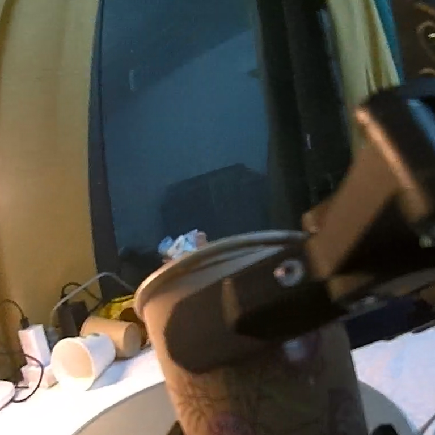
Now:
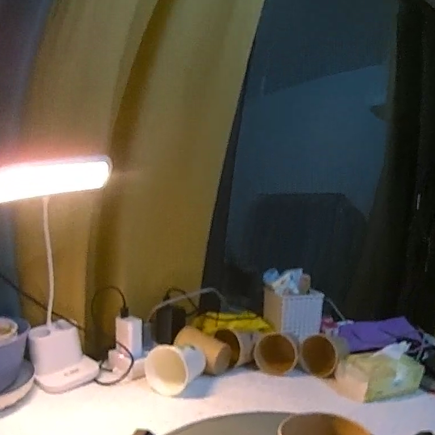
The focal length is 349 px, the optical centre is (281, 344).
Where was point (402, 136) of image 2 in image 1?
[278, 85]
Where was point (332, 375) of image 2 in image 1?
hidden
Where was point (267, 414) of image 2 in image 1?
hidden
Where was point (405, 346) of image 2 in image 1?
hidden
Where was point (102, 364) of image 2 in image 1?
[18, 383]
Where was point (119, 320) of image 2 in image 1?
[22, 333]
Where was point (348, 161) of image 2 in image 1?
[225, 120]
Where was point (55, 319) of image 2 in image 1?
out of view
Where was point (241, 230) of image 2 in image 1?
[127, 212]
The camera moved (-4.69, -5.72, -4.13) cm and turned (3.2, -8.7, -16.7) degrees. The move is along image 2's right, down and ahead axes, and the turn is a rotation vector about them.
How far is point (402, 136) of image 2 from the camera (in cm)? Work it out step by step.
Match in image 1: (278, 85)
Lens distortion: too large to triangulate
Depth ~ 112.1 cm
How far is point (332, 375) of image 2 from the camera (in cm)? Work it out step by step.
Match in image 1: hidden, so can't triangulate
Depth ~ 60.4 cm
